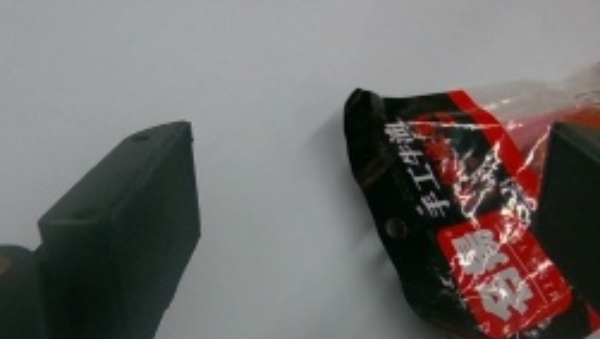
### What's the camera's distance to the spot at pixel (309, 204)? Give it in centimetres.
19.5 centimetres

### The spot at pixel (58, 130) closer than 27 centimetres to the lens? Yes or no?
yes

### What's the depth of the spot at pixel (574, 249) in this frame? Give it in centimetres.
9.3 centimetres

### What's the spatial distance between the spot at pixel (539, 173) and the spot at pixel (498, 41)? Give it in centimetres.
8.8 centimetres

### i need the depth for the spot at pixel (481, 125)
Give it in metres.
0.205 metres

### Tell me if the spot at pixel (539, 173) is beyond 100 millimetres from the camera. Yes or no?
yes

